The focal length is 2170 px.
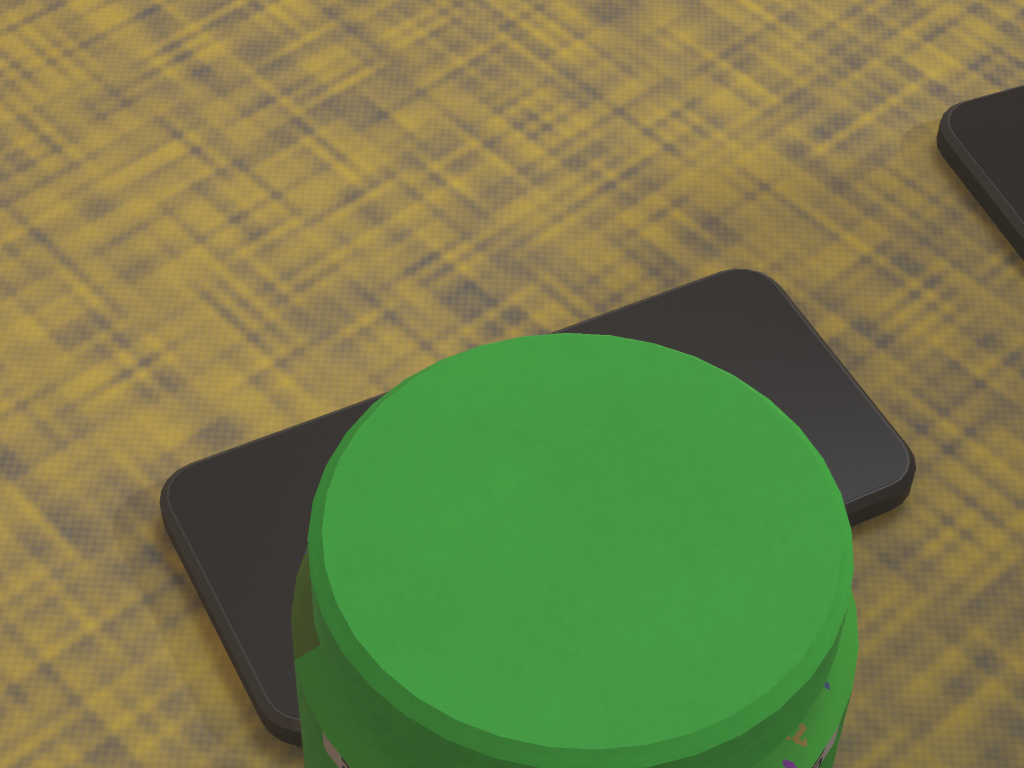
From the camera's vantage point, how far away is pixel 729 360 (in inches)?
17.89

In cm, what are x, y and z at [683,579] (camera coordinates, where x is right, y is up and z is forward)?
(2.3, -2.6, 28.7)

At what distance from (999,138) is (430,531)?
0.255 meters

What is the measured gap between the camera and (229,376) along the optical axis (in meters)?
0.459

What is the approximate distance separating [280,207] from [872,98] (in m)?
0.145

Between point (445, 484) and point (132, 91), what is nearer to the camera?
point (445, 484)

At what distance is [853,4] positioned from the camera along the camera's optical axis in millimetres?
545

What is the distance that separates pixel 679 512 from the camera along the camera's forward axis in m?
0.295

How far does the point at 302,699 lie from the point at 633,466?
0.056 m

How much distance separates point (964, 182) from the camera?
19.70 inches

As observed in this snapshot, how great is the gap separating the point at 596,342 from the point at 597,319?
14.7 cm

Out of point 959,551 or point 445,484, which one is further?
point 959,551

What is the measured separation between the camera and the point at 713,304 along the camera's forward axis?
0.465 metres

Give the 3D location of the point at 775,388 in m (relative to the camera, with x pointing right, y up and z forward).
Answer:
(0.055, -0.001, 0.450)

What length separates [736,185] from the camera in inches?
19.73

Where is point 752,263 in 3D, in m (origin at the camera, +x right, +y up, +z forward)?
(0.054, 0.027, 0.485)

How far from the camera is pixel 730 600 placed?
28.5 centimetres

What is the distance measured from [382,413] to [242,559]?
0.121 m

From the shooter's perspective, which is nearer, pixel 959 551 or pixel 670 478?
pixel 670 478

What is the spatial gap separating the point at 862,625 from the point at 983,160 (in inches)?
5.12

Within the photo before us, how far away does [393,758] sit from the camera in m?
0.287

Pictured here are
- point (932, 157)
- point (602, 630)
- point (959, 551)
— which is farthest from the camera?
point (932, 157)

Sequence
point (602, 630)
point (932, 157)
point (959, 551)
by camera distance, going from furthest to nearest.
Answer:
point (932, 157) → point (959, 551) → point (602, 630)
